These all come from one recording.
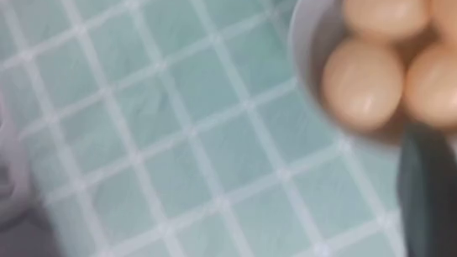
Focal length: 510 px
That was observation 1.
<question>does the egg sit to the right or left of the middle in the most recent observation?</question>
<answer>Right</answer>
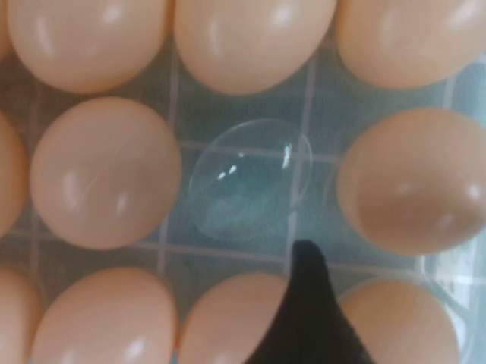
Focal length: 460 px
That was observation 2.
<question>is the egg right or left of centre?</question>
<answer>Left</answer>
